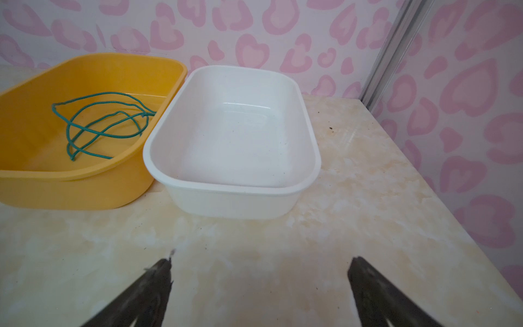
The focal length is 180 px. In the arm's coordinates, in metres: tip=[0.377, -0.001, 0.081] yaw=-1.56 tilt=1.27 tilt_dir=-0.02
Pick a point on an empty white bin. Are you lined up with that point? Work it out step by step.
Empty white bin: at (231, 203)
Spot straight below the gripper: (250, 305)
Offset right in the picture ≈ -0.019 m
Offset up in the picture ≈ 0.060 m
Picture right, in the arm's axes = (cos(yaw), sin(yaw)) = (cos(-1.56), sin(-1.56)) = (0.011, -1.000)
Picture up, in the arm's axes = (-sin(yaw), cos(yaw)) = (1.000, 0.011)
Move = offset right * picture right + offset up * picture up = -0.019 * (0.011, -1.000) + 0.060 * (1.000, 0.011) = (0.060, 0.020) m
Target = tip + move = (0.377, -0.001) + (0.060, 0.020) = (0.437, 0.019) m
Length of the move = sqrt(0.060^2 + 0.020^2) = 0.063 m
Lined up (within 0.02 m)? 0.063 >= 0.02, so no
